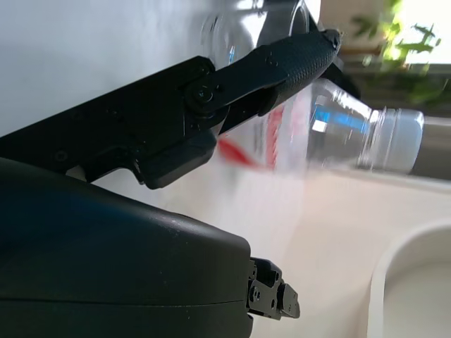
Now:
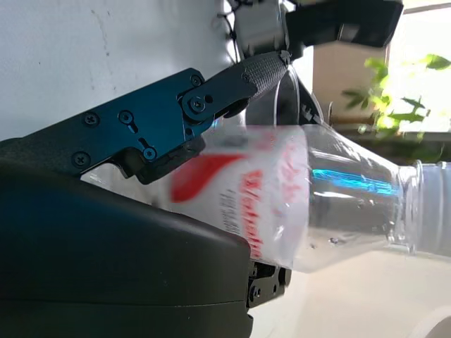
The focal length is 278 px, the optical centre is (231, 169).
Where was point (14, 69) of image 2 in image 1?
[93, 11]
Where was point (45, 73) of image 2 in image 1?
[111, 13]
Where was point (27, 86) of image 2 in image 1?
[102, 25]
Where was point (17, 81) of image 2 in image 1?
[95, 21]
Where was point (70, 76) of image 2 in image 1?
[127, 15]
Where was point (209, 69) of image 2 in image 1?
[227, 2]
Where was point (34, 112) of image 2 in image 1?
[107, 46]
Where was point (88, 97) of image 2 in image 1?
[139, 33]
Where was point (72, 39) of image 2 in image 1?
out of view
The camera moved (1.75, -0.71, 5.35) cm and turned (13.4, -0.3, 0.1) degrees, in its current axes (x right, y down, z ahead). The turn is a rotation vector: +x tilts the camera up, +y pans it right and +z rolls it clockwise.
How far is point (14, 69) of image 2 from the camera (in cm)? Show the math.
Same point in image 1: (93, 11)
Lens distortion: small
Corrected for the turn = (93, 11) rotated by (-13.4, 0.3, -0.1) degrees = (108, 89)
Shift in x = 108 - 14 = 94 px
Pixels from centre = 108 - 231 = -123 px
Depth = (focal length × move right - pixels from centre × move ahead) / shift = (278 × 1.75 - (-123) × 5.35) / 94 = (486.5 - (-658.05)) / 94 = 1144.55 / 94 = 12.2 cm
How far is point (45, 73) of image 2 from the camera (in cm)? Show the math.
Same point in image 1: (111, 13)
Lens distortion: small
Corrected for the turn = (111, 13) rotated by (-13.4, 0.3, -0.1) degrees = (124, 90)
Shift in x = 124 - 45 = 79 px
Pixels from centre = 124 - 231 = -107 px
Depth = (focal length × move right - pixels from centre × move ahead) / shift = (278 × 1.75 - (-107) × 5.35) / 79 = (486.5 - (-572.45)) / 79 = 1058.95 / 79 = 13.4 cm
